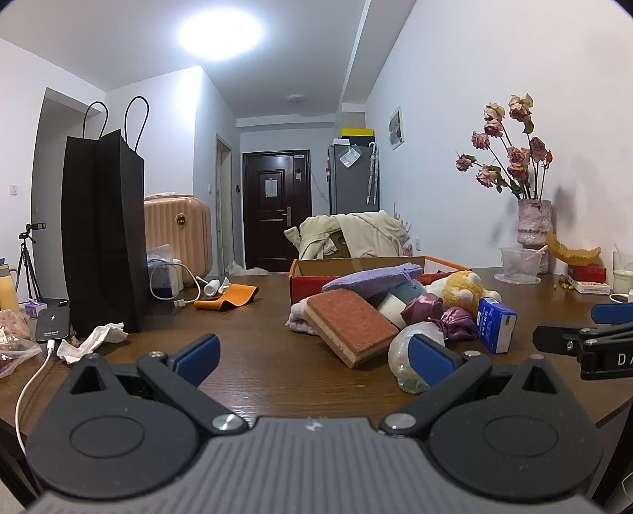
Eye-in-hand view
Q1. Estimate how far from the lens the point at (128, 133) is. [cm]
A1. 259.5

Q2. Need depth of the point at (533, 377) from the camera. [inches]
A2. 2.9

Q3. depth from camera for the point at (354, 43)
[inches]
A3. 92.1

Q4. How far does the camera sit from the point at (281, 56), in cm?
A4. 260.5

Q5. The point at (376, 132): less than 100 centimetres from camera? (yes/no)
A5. no

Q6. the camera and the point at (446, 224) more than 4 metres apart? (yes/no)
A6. no

